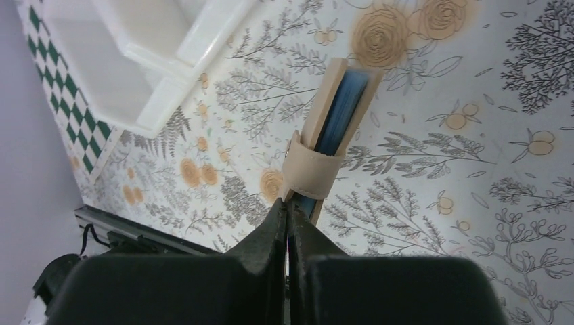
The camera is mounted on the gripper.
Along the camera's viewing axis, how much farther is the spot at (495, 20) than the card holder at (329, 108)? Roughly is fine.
4 centimetres
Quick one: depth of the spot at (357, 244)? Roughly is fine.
27 centimetres
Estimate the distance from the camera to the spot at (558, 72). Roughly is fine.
16 centimetres
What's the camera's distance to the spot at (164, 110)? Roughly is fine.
33 centimetres
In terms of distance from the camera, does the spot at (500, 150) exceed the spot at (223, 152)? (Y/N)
N
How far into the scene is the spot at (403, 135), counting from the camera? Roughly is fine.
22 centimetres
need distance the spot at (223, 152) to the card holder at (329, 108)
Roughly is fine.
23 centimetres
